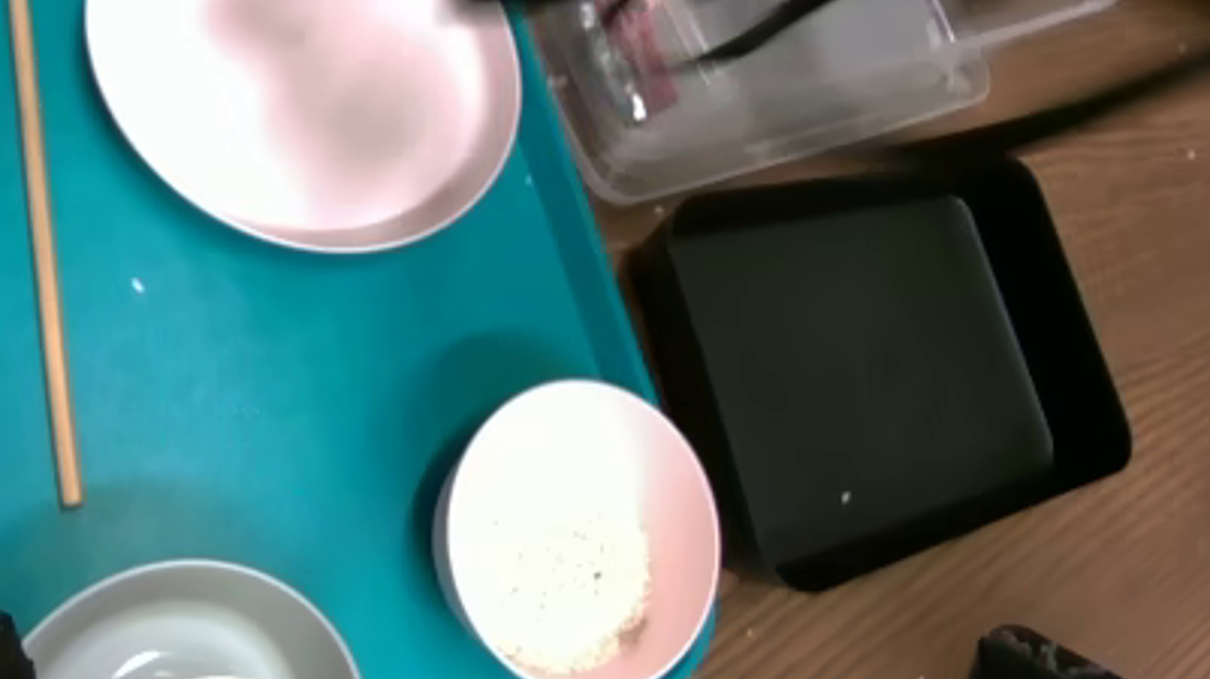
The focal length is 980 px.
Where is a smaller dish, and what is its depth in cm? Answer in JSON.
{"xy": [574, 526], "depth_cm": 41.1}
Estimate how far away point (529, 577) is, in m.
0.396
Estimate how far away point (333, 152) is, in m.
0.421
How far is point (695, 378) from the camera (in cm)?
44.4
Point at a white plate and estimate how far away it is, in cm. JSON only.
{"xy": [306, 82], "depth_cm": 42.5}
